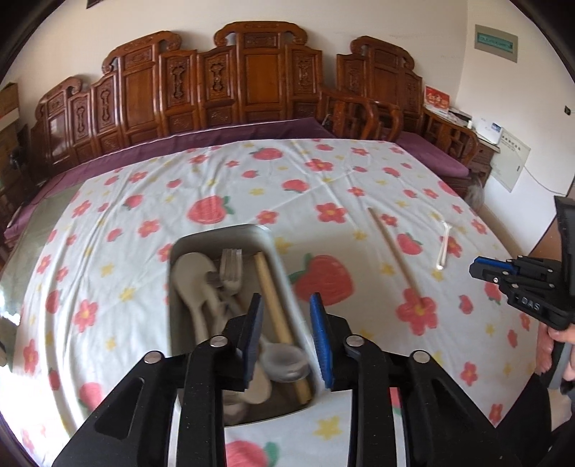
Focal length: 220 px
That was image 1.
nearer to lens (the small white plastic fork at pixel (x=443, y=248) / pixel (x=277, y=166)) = the small white plastic fork at pixel (x=443, y=248)
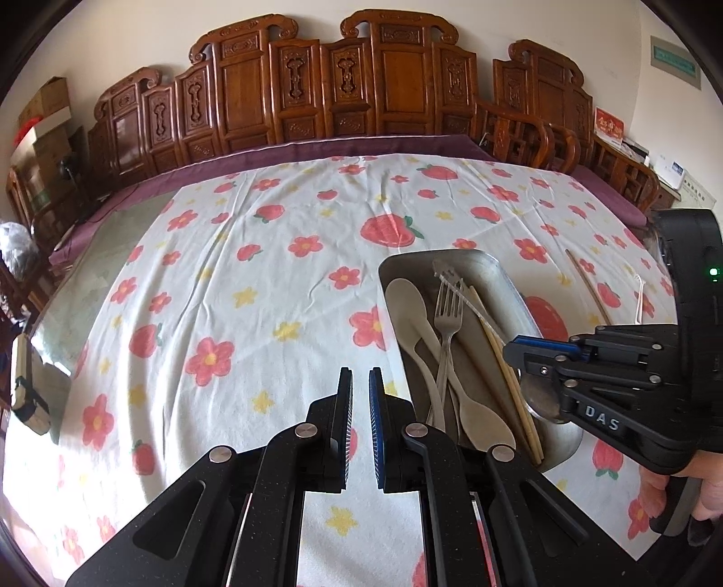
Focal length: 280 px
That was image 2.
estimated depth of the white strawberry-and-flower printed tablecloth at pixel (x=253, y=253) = 0.346 meters
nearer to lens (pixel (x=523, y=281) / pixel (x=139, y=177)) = pixel (x=523, y=281)
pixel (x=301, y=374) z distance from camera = 0.236 meters
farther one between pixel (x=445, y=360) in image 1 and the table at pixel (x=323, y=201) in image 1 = the table at pixel (x=323, y=201) in image 1
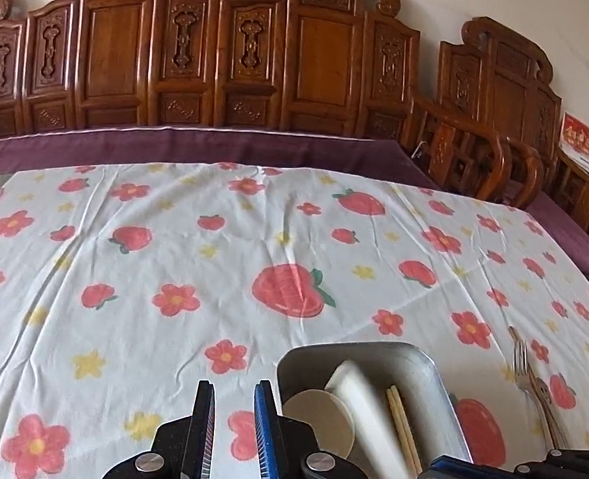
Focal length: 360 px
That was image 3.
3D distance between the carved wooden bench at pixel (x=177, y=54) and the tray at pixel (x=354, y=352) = 1.152 meters
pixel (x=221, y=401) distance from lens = 0.248 meters
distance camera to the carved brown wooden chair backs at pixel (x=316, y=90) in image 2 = 0.909 meters
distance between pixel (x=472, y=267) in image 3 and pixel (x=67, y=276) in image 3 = 0.514 meters
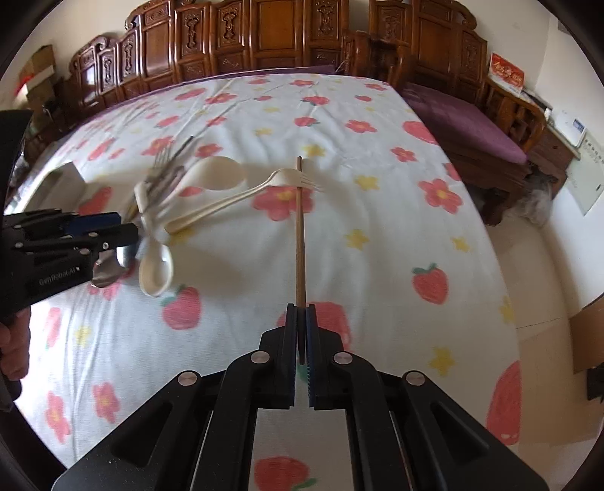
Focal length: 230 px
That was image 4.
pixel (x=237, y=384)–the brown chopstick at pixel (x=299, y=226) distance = 0.140 meters
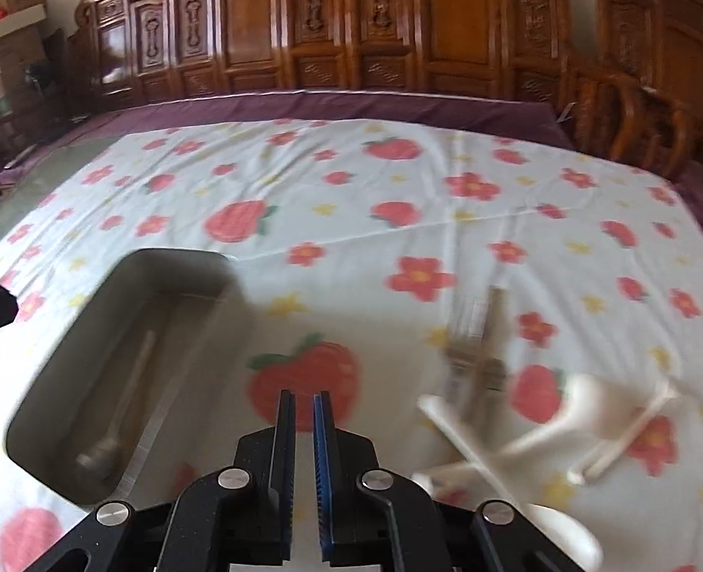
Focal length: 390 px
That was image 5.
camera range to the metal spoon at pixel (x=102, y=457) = 0.205 meters
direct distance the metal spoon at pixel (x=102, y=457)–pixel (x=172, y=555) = 0.218 meters
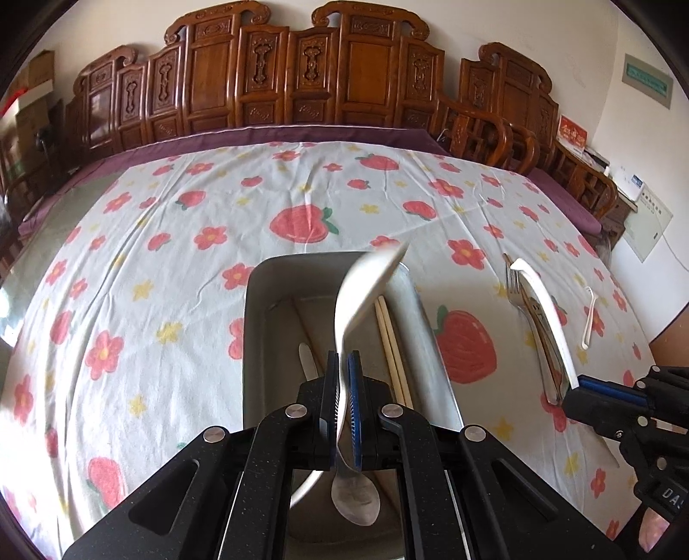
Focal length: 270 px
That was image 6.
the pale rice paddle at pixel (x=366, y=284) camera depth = 0.133 meters
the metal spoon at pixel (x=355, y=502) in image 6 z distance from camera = 0.127 meters
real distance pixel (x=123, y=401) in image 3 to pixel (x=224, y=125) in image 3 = 1.084 meters
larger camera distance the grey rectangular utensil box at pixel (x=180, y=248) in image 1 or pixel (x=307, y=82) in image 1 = pixel (x=307, y=82) in image 1
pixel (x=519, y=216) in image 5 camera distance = 0.403 meters
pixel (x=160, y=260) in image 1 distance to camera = 0.286 meters
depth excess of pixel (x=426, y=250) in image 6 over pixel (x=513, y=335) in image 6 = 0.069 meters
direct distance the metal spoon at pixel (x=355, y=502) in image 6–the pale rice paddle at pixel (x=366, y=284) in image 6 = 0.134 meters
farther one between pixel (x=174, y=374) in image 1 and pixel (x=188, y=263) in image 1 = pixel (x=188, y=263) in image 1
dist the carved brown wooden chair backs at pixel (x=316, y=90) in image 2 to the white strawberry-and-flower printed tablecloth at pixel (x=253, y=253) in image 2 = 1.021 meters
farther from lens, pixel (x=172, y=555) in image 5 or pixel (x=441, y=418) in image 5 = pixel (x=441, y=418) in image 5
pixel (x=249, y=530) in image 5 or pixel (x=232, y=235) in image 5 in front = pixel (x=249, y=530) in image 5
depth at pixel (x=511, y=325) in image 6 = 0.245 meters
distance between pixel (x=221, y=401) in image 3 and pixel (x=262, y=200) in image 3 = 0.320 meters
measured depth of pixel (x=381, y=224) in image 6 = 0.330 meters
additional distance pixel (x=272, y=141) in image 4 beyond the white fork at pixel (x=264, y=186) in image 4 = 0.051 meters
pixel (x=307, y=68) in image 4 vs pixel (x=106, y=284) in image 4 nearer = pixel (x=106, y=284) in image 4
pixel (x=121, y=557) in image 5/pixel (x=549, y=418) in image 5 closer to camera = pixel (x=121, y=557) in image 5
